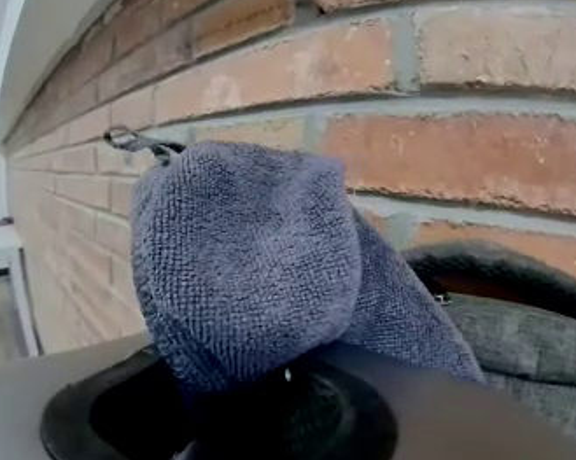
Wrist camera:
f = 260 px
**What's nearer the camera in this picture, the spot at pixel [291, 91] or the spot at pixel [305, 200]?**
the spot at pixel [305, 200]

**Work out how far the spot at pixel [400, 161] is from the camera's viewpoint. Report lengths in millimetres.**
146 mm

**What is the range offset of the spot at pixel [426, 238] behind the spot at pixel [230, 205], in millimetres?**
69 mm

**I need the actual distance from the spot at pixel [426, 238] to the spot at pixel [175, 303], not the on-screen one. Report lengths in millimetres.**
134 mm

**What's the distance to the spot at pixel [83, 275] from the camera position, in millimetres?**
430 mm

